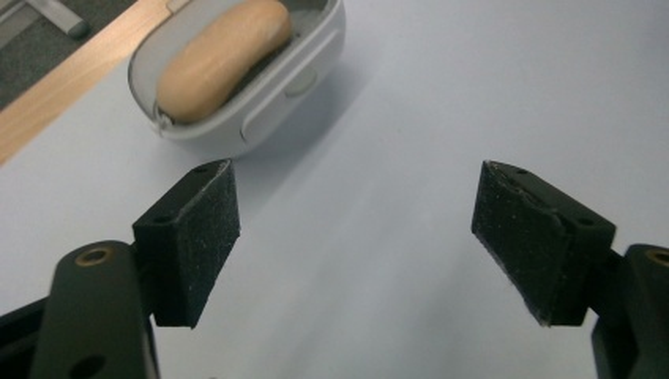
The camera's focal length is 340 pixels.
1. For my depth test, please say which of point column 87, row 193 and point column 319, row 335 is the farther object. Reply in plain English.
Between point column 87, row 193 and point column 319, row 335, the one lying at greater depth is point column 87, row 193.
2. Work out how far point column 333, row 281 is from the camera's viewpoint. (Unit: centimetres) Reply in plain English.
Point column 333, row 281 sits 19.4 cm from the camera.
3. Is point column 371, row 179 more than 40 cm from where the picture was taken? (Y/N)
N.
